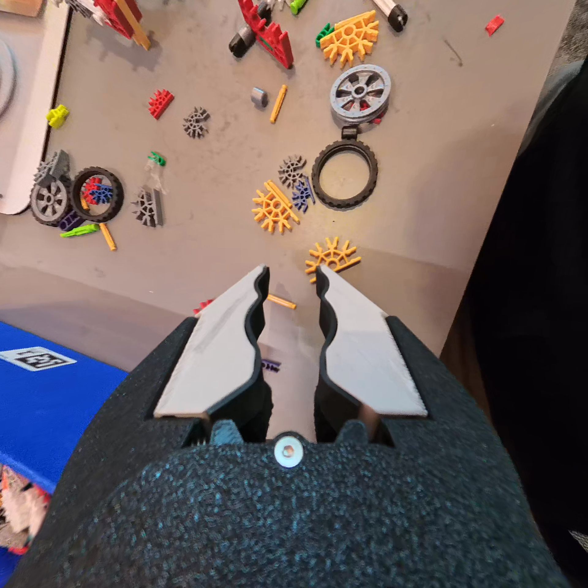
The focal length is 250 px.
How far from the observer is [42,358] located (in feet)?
0.620

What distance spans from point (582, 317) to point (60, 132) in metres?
0.416

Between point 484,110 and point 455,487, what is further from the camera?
point 484,110

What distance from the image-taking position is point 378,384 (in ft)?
0.227

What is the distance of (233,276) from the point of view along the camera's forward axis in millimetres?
189

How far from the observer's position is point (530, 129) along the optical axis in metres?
0.194

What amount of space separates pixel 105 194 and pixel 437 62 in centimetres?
26.3

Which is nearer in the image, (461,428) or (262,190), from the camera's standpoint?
(461,428)

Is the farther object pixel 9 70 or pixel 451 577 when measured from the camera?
pixel 9 70

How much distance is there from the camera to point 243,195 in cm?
18.7

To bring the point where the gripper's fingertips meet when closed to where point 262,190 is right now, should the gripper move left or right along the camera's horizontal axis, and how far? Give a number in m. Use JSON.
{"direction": "left", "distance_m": 0.024}

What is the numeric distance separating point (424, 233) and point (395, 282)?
3.7 cm

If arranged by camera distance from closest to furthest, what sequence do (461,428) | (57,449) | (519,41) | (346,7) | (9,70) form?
(461,428), (57,449), (519,41), (346,7), (9,70)

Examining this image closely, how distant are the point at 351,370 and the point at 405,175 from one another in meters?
0.148

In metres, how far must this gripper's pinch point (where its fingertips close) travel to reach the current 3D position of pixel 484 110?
0.155

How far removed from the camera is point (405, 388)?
0.068 metres

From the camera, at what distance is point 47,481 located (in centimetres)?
9.6

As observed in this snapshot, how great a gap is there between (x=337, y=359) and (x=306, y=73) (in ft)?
0.671

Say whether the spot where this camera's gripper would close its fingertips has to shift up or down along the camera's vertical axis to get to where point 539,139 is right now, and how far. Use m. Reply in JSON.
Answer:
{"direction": "up", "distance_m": 0.086}

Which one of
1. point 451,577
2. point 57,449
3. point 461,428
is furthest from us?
point 57,449

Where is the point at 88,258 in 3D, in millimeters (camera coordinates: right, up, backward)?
(-180, 31, -216)

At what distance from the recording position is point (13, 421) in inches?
4.74

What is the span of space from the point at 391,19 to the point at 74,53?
264 millimetres

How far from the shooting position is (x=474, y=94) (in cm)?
15.5

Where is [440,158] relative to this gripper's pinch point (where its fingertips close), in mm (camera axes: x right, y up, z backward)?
(95, 73, -8)

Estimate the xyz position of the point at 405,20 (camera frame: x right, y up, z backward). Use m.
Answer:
(0.071, 0.175, -0.158)

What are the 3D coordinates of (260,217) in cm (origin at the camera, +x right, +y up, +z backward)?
(-2.5, 5.6, -18.1)
